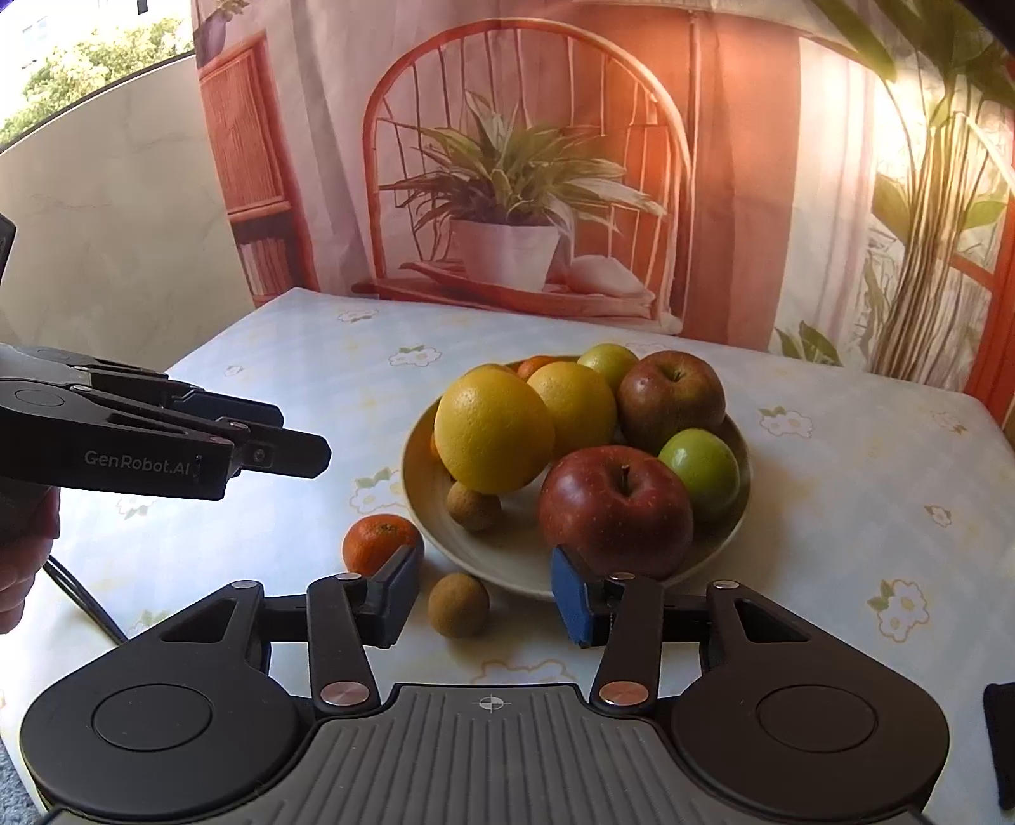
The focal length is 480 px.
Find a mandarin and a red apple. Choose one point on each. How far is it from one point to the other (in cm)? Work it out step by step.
Mandarin: at (377, 540), depth ≈ 21.0 cm
Red apple: at (615, 508), depth ≈ 17.5 cm
Gap in the image plane ≈ 10.1 cm
Depth gap = 21.0 − 17.5 = 3.5 cm
Total distance = √(gap in the image plane² + depth gap²) = √(10.1² + 3.5²) = 10.7 cm
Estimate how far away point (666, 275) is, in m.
0.47
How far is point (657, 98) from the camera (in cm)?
35.2
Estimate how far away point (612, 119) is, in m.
0.39
